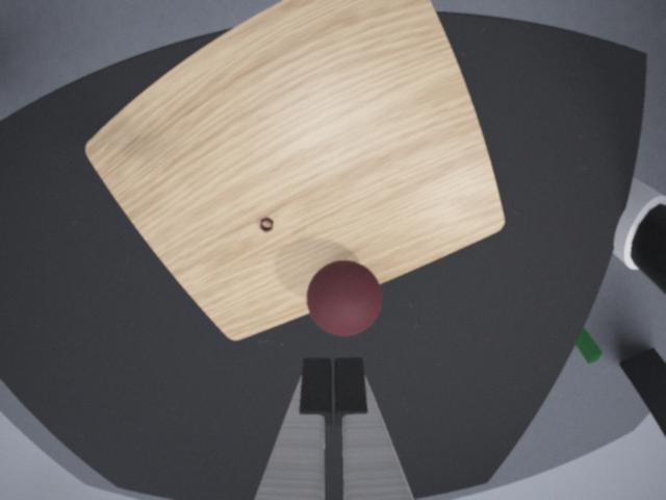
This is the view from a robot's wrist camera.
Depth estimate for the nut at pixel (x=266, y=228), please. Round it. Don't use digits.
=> ten inches
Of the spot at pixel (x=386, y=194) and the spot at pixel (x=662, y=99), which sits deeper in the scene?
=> the spot at pixel (x=662, y=99)
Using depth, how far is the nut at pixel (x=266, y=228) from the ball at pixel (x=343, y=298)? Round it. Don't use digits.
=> three inches
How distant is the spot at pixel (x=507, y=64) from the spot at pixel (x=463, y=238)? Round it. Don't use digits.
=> six inches
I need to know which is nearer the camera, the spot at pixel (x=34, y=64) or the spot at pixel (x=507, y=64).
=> the spot at pixel (x=507, y=64)
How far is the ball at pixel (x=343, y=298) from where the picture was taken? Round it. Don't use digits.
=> nine inches
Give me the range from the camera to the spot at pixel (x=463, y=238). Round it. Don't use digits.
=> ten inches
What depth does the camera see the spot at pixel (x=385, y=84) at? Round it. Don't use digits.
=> eight inches
